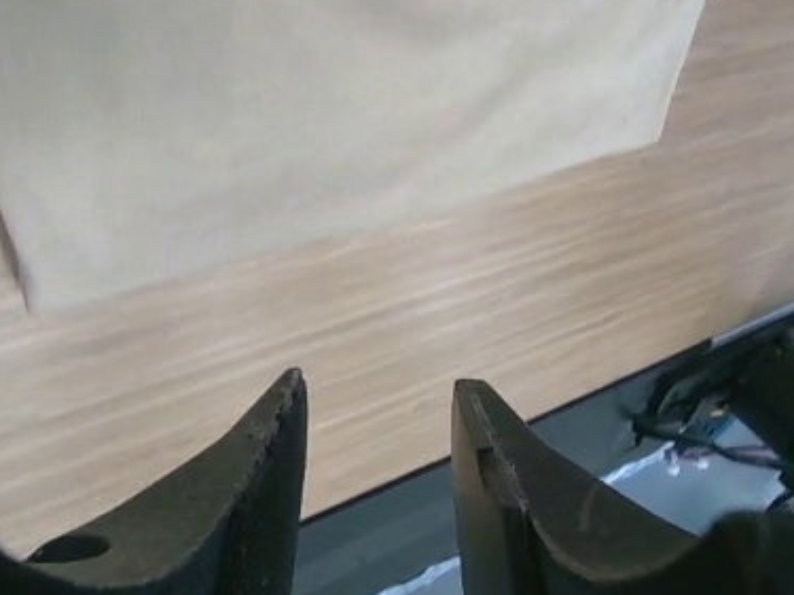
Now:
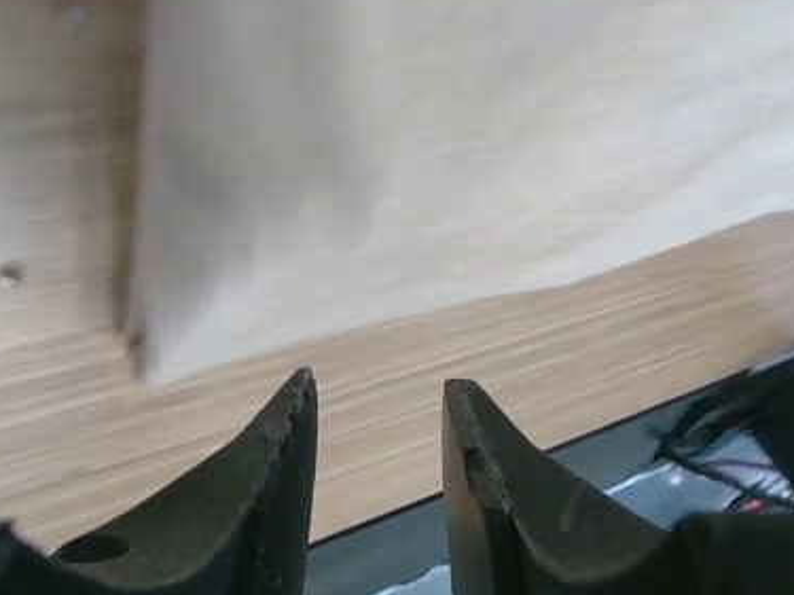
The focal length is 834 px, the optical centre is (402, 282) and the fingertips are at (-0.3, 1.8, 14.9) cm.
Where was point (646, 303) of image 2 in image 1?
[550, 258]
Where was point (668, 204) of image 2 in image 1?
[483, 141]
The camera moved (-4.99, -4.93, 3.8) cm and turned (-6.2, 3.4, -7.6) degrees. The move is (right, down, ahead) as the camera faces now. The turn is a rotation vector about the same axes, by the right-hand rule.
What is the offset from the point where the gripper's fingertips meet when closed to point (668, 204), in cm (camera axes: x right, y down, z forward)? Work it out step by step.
Match in image 1: (483, 141)
Lens distortion: small
With the camera's turn undone = (483, 141) rotated by (6.2, -3.4, 7.6) degrees = (459, 56)
Shift in x = 459 - 668 = -209 px
Pixels from centre = 459 - 402 = 57 px
Depth = (focal length * move right - pixels from centre * move ahead) / shift = (834 * (-4.99) - 57 * 3.8) / (-209) = (-4161.66 - 216.6) / (-209) = -4378.26 / (-209) = 20.9 cm
Right of the camera = (x - centre x) * depth / focal length = (668 - 402) * 20.9 / 834 = 6.7 cm
Down from the camera = (y - centre y) * depth / focal length = (204 - 282) * 20.9 / 834 = -2.0 cm
From the fingertips = (right, down, depth) - fingertips = (6.7, -2.0, 20.9) - (-0.3, 1.8, 14.9) = (7.0, -3.8, 6.0) cm
Is that point where the fingertips would close? no
